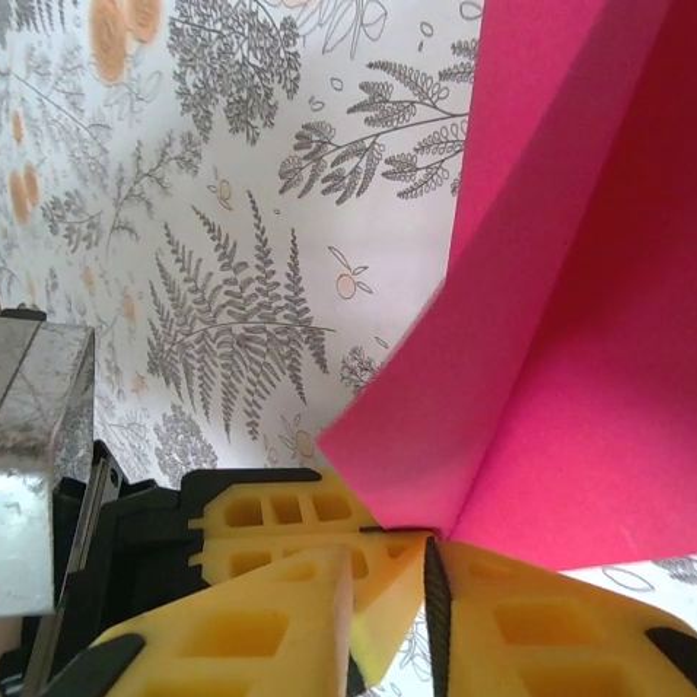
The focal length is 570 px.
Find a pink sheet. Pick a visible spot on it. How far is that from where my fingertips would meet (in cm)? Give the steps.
Where the fingertips would meet: at (392, 566), depth ≈ 9.3 cm
Pink sheet: at (670, 423), depth ≈ 11.1 cm
Forward = object depth - fingertip depth = 11.1 - 9.3 = 1.8 cm
Right of the fingertips ≈ 5.5 cm
Down from the fingertips ≈ -2.1 cm
Distance = √(forward² + right² + down²) = √(1.8² + 5.5² + (-2.1)²) = 6.2 cm
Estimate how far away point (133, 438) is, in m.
0.345
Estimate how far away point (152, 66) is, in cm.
23.6
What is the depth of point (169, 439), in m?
0.304
